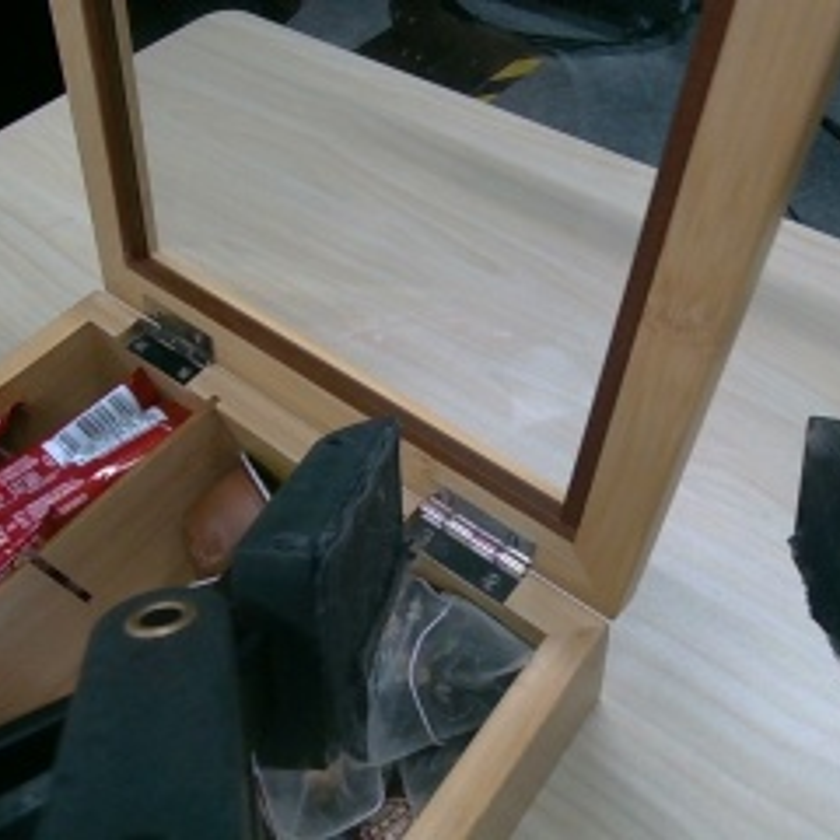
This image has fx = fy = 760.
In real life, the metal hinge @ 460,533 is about 4cm long.
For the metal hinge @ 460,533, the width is 2cm.
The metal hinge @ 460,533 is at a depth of 22cm.
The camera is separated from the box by 24cm.
